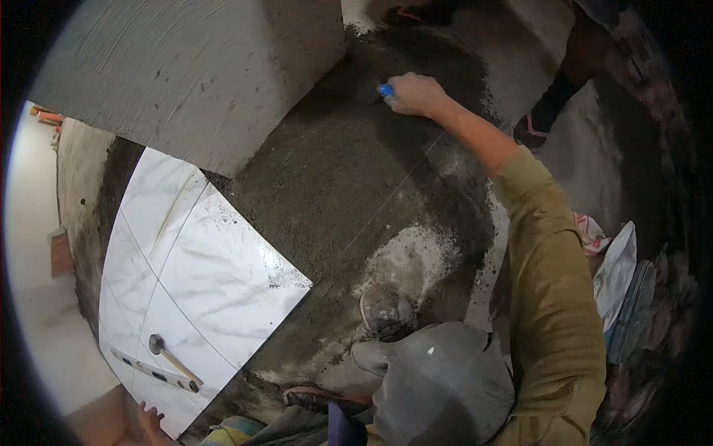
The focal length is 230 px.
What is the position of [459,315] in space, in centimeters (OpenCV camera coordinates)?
(27.5, 24.1, 52.4)

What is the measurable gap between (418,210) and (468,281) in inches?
8.89

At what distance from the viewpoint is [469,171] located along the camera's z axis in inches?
20.42

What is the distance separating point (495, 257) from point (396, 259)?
27.6cm

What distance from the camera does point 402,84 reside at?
1.192 feet

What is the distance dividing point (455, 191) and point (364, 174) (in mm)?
226

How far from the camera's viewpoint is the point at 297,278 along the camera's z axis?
52.2 cm

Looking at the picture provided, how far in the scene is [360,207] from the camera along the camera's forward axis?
1.726 feet

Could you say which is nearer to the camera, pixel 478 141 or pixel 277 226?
pixel 478 141

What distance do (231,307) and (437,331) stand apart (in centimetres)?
55.6

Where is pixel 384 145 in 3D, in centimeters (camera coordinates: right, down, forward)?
(7.2, -18.7, 52.6)

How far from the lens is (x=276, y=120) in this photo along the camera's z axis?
0.530 metres

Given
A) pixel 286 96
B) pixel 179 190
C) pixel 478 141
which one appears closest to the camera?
pixel 478 141

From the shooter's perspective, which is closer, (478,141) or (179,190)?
(478,141)

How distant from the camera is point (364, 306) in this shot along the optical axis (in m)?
0.498

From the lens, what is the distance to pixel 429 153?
20.63 inches

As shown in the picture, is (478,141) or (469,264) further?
(469,264)

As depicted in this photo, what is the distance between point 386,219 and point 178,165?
24.90 inches

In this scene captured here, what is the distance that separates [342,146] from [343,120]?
73mm

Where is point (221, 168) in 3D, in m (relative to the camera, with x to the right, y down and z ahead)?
(-0.312, -0.131, 0.463)

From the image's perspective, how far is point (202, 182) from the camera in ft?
1.774

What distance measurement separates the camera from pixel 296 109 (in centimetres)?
54.1

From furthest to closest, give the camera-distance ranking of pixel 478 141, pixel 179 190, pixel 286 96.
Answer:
pixel 179 190, pixel 286 96, pixel 478 141
